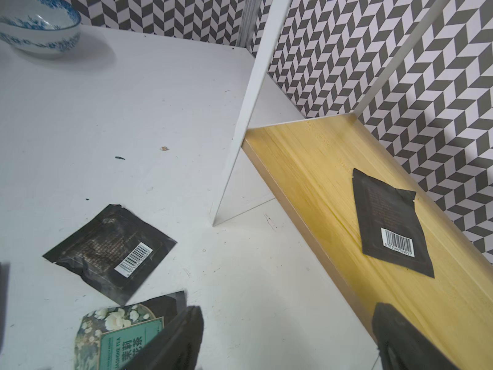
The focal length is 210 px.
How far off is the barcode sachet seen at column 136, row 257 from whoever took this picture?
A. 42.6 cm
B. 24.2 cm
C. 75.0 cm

B

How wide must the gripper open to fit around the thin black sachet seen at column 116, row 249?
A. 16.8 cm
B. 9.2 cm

B

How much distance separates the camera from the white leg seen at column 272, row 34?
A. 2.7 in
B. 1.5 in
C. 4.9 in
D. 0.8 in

C

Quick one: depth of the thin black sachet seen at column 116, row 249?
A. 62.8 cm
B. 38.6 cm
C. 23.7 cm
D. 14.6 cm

C

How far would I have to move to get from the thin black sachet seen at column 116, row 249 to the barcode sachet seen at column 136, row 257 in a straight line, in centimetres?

2.3 cm

